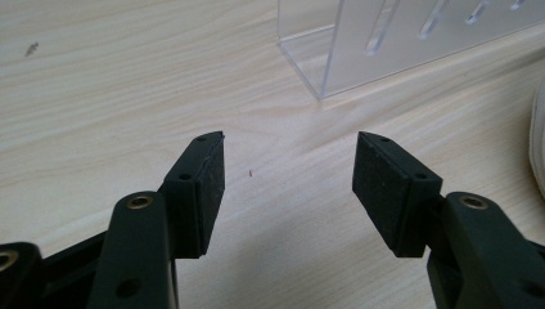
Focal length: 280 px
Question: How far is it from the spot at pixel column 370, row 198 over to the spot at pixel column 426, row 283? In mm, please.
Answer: 61 mm

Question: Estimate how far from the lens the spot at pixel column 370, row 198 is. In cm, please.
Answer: 9.8 cm

